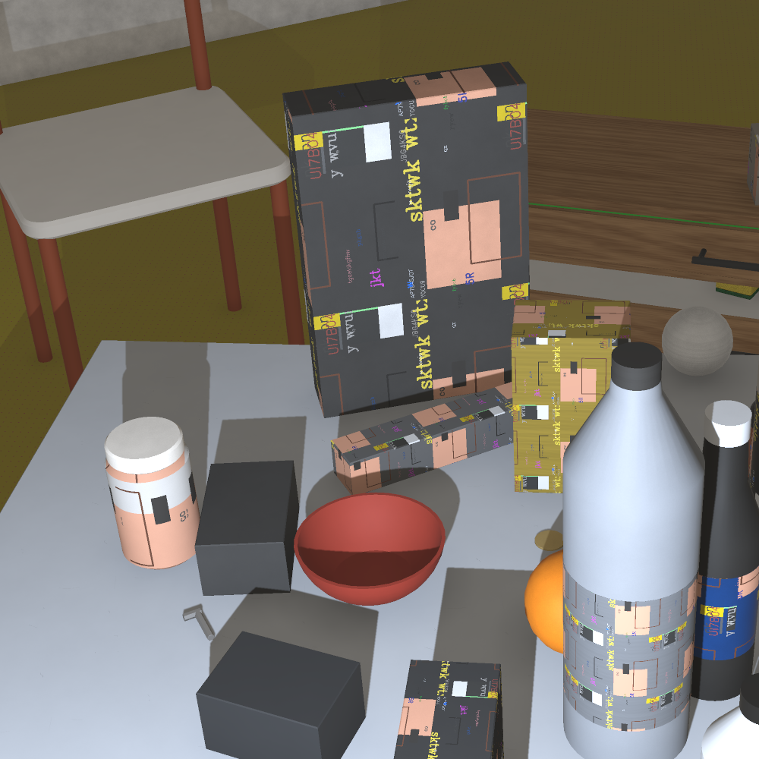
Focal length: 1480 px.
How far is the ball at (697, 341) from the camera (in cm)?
137.4
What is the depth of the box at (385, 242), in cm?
133.8
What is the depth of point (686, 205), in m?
2.094
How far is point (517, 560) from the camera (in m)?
1.213
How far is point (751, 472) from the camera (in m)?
1.167
